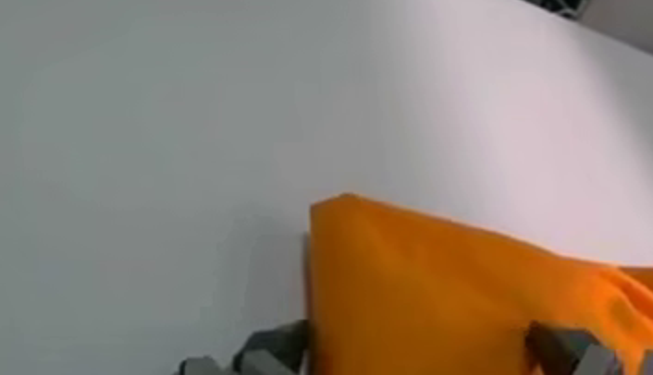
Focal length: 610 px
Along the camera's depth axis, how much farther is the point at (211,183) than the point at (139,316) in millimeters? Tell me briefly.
Approximately 51 mm.

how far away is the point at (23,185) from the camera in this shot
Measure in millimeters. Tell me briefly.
Around 227 mm.

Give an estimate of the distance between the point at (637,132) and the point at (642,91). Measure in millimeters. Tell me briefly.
Looks like 87 mm.

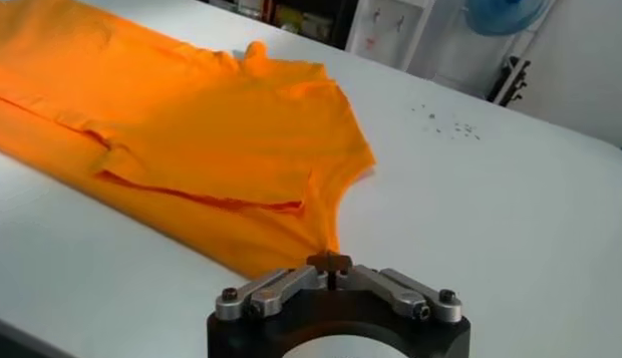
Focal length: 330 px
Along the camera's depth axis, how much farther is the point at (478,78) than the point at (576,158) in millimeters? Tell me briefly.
Approximately 1252 mm.

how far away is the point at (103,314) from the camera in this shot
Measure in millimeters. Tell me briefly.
Around 189 mm.

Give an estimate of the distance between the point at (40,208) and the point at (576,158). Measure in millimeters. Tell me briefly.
Looks like 656 mm.

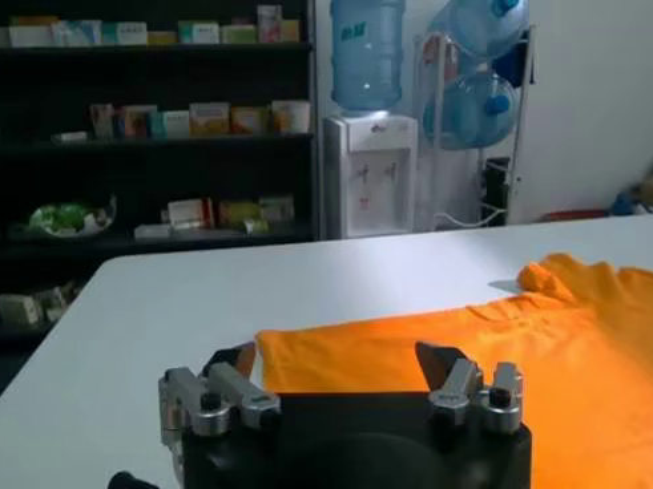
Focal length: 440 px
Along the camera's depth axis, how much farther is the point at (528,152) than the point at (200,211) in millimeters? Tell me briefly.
Approximately 281 mm.

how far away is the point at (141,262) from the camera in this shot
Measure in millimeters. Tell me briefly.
Around 648 mm.

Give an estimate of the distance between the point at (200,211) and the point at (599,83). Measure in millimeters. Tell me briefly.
Looks like 1915 mm.

